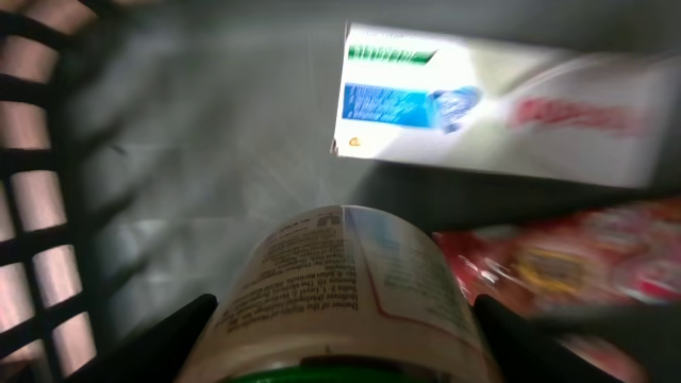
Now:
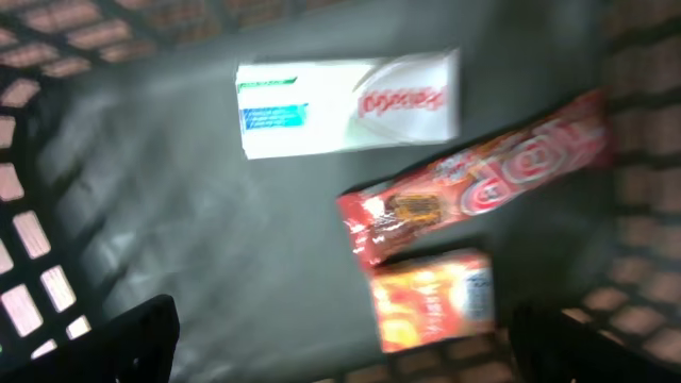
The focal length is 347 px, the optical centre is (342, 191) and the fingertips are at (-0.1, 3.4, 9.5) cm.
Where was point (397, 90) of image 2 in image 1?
[572, 102]
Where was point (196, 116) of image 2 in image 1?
[274, 85]
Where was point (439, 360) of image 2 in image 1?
out of view
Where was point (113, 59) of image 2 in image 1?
out of view
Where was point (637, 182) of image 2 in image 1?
out of view
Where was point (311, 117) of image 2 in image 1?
[439, 117]
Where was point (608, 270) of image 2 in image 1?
out of view
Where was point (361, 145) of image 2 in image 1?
[499, 168]
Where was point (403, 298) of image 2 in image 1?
out of view
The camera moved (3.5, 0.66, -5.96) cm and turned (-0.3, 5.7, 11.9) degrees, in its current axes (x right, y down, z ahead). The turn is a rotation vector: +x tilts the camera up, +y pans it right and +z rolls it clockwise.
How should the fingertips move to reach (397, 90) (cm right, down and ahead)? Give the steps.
In image 1: (572, 102)
Lens distortion: small
Without the rotation = (572, 102) rotated by (0.3, -5.7, -11.9) degrees = (504, 65)
Parallax in x = 504 − 397 = 107 px
Pixels from centre = 504 − 342 = 162 px
Depth = (focal length × move right − pixels from centre × move ahead) ÷ parallax = (347 × 3.5 − 162 × (-5.96)) ÷ 107 = (1214.5 − (-965.52)) ÷ 107 = 2180.02 ÷ 107 = 20.4 cm
Right of the camera = (x − centre x) × depth ÷ focal length = (397 − 342) × 20.4 ÷ 347 = 3.2 cm
Down from the camera = (y − centre y) × depth ÷ focal length = (90 − 191) × 20.4 ÷ 347 = -5.9 cm
Offset = (right, down, depth) − fingertips = (3.2, -5.9, 20.4) − (-0.1, 3.4, 9.5) = (3.3, -9.3, 10.9) cm
If I closed now, would that point be between the fingertips? no
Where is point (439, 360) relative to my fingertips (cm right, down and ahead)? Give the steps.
In image 1: out of view, so can't triangulate
Depth ≈ 23.2 cm
Right of the camera = (x − centre x) × depth ÷ focal length = (439 − 342) × 23.2 ÷ 347 = 6.5 cm
Down from the camera = (y − centre y) × depth ÷ focal length = (360 − 191) × 23.2 ÷ 347 = 11.3 cm
Offset = (right, down, depth) − fingertips = (6.5, 11.3, 23.2) − (-0.1, 3.4, 9.5) = (6.6, 7.9, 13.7) cm
If I closed now, would that point be between the fingertips? no
